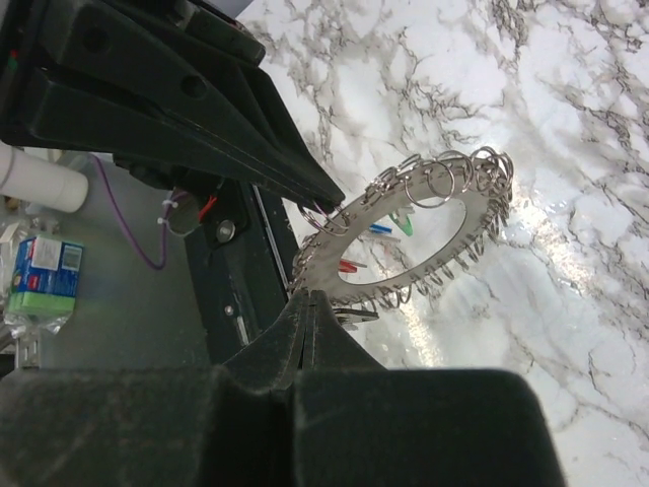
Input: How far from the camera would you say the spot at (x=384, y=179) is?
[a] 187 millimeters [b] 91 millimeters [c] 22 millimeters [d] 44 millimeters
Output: a
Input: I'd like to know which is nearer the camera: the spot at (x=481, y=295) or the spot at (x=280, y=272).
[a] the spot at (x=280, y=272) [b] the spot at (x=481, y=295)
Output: b
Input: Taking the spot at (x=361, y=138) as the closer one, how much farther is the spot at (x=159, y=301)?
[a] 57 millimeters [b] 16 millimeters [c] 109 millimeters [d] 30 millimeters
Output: c
